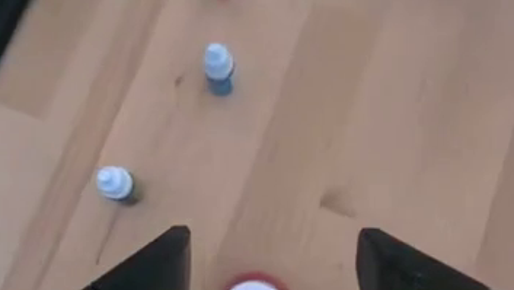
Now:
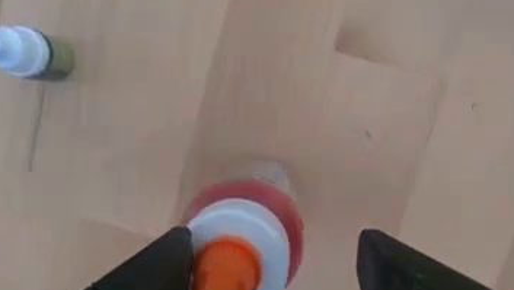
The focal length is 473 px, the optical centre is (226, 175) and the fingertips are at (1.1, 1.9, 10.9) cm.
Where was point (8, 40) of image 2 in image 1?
[113, 174]
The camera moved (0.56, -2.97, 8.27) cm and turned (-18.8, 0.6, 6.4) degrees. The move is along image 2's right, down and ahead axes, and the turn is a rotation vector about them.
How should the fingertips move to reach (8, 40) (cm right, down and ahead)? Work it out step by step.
Match in image 1: (113, 174)
Lens distortion: small
Without the rotation = (113, 174) rotated by (18.8, -0.6, -6.4) degrees = (93, 27)
Disparity in x = 93 - 8 = 85 px
Pixels from centre = 93 - 226 = -133 px
Depth = (focal length * move right - pixels from centre * move ahead) / disparity = (473 * 0.56 - (-133) * 8.27) / 85 = (264.88 - (-1099.91)) / 85 = 1364.79 / 85 = 16.1 cm
Right of the camera = (x - centre x) * depth / focal length = (8 - 226) * 16.1 / 473 = -7.4 cm
Down from the camera = (y - centre y) * depth / focal length = (40 - 175) * 16.1 / 473 = -4.6 cm
Offset = (right, down, depth) - fingertips = (-7.4, -4.6, 16.1) - (1.1, 1.9, 10.9) = (-8.5, -6.5, 5.2) cm
Between the fingers? no
